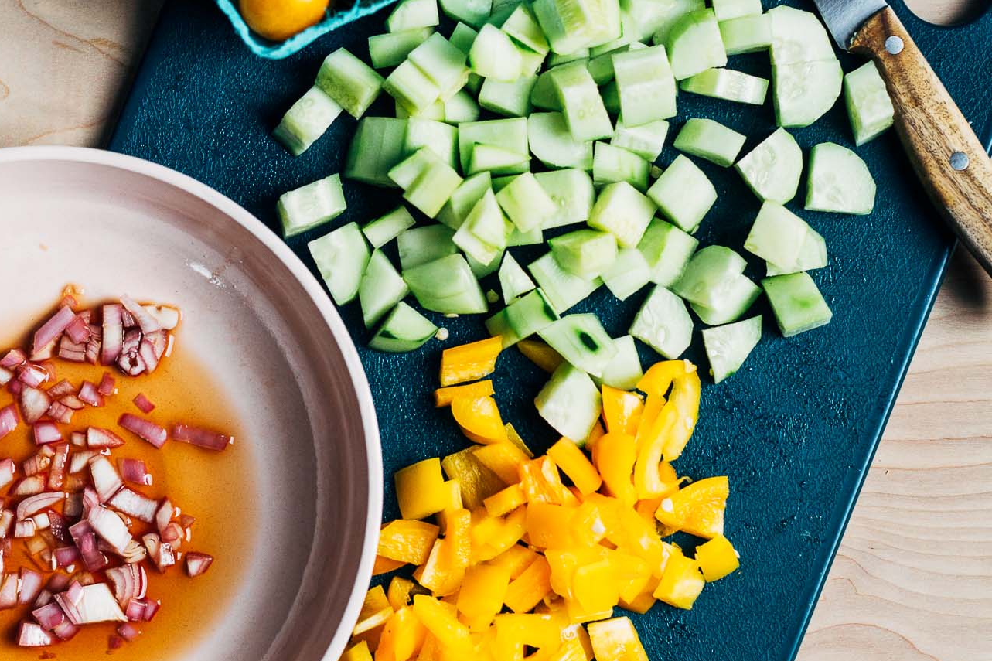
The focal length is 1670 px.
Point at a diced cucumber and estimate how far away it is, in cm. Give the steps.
Position in the image: (727, 86)
Edge pixels: (684, 80), (766, 90)
Size in the image = √((766 - 684)² + (90 - 80)²) = 83 px
True size ≈ 2.4 cm
Depth = focal length × true size / size in the image = 1670 × 2.4 / 83 = 48.3 cm
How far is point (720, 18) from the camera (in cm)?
48.3
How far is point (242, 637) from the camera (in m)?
0.47
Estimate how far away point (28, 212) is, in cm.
47.1
